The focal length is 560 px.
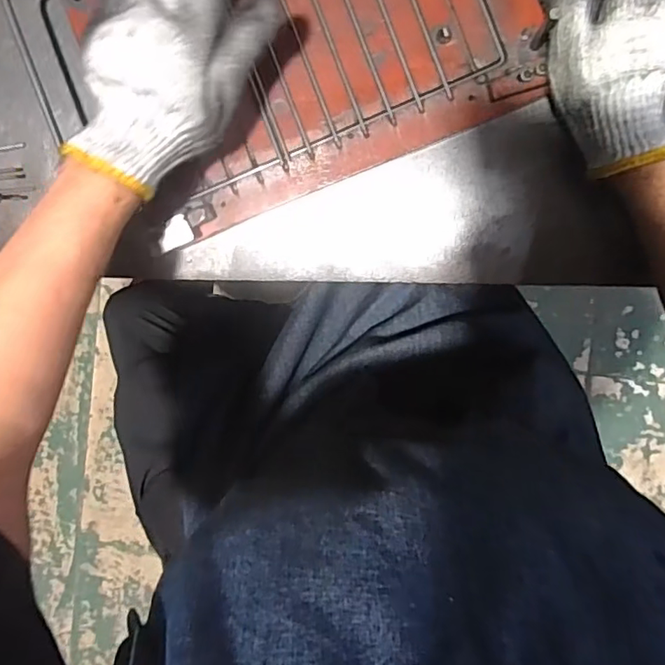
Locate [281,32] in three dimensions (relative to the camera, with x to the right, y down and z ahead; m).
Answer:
(-0.036, -0.210, 0.367)

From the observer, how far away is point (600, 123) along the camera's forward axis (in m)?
0.327

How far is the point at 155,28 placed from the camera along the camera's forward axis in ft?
0.958

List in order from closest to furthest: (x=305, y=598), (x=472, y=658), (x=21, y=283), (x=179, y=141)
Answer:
(x=472, y=658), (x=305, y=598), (x=21, y=283), (x=179, y=141)

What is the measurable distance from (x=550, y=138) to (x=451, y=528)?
0.263m

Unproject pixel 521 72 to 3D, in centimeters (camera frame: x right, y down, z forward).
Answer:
(11.8, -16.6, 34.7)

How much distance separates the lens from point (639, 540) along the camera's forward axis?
9.66 inches

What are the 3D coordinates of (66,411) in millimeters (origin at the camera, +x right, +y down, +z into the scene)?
(-591, 168, 1207)

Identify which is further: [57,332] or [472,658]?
[57,332]

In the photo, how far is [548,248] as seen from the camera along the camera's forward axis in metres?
0.391

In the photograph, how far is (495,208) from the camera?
1.277 feet

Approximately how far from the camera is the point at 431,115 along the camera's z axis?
1.215 ft

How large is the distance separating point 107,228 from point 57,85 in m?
0.180

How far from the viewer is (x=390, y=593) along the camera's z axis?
0.741 ft

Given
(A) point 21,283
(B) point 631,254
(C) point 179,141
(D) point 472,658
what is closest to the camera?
(D) point 472,658

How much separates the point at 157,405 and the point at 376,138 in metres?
0.348

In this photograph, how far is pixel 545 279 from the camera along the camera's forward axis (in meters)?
0.396

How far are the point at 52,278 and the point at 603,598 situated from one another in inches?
11.27

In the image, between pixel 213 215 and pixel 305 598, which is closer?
pixel 305 598

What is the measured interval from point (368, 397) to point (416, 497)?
19.3 cm

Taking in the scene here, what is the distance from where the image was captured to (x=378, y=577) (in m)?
0.232

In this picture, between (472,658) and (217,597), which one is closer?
(472,658)

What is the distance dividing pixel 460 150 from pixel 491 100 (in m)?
0.038
